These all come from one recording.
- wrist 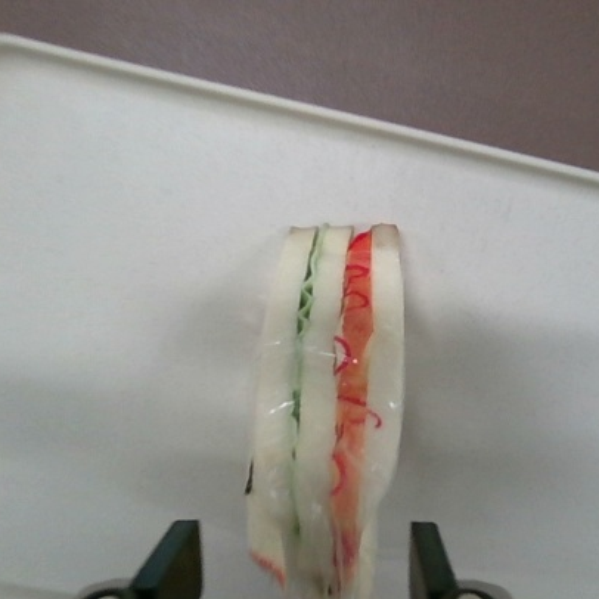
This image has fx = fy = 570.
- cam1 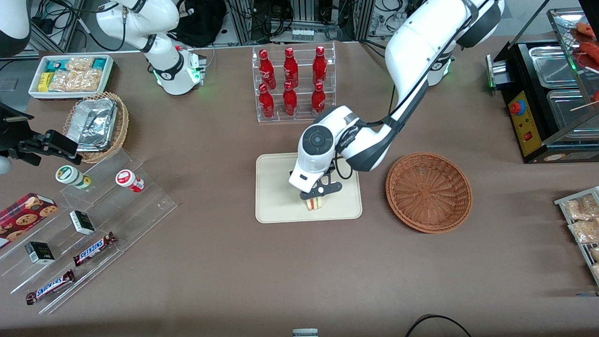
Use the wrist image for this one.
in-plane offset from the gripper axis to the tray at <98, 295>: left by 97 mm and up by 66 mm
